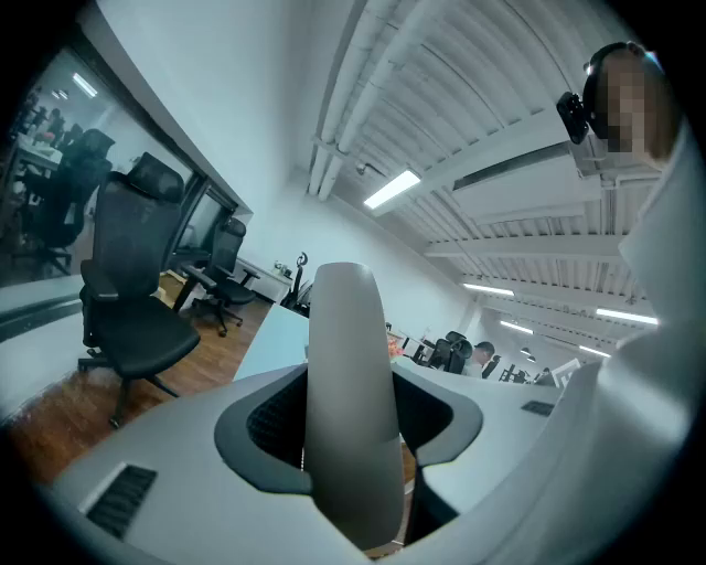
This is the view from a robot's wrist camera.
Input: whats closer to the camera the spot near (350,364) or the point at (397,129)
Output: spot near (350,364)
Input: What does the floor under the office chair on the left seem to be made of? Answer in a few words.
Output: Brown wood or wood-look planks
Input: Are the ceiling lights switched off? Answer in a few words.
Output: No, they are lit.
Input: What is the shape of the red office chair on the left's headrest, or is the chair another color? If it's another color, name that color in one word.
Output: Black
